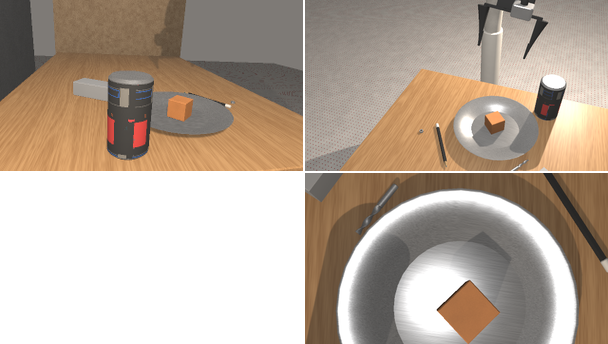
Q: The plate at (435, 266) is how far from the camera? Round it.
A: 0.34 m.
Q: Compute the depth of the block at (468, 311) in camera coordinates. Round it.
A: 0.30 m.
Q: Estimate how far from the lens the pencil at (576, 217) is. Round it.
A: 0.36 m.
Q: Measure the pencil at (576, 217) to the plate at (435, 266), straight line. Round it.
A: 0.16 m.
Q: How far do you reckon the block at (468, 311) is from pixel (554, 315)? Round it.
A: 0.10 m.
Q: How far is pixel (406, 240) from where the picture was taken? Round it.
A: 0.34 m.
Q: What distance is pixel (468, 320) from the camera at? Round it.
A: 0.30 m.
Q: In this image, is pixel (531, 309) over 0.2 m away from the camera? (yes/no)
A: Yes.
